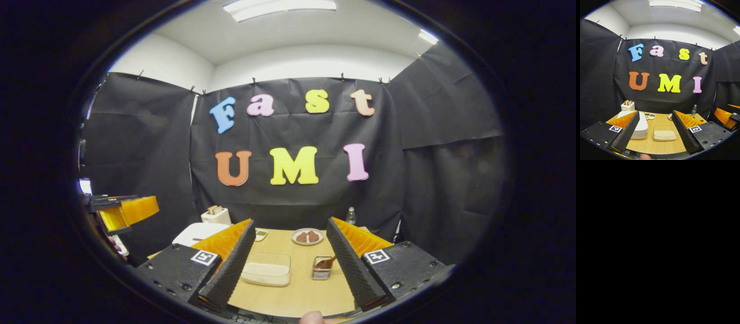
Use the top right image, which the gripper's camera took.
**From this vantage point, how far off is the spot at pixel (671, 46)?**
~39.7 in

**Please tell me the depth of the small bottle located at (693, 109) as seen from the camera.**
~29.4 in

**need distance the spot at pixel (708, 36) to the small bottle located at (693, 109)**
~64.7 in

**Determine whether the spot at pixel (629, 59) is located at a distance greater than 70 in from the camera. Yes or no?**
no

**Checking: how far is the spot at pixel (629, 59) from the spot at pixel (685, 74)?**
~35.4 in

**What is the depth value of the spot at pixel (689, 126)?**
~2.9 in

